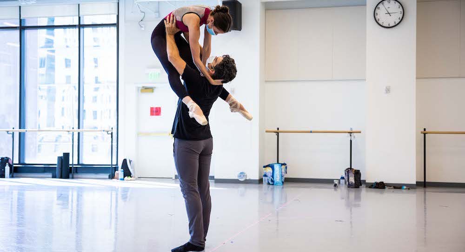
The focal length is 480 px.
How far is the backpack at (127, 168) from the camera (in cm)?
943.0
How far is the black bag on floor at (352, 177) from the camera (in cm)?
796.9
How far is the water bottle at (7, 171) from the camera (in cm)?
980.5
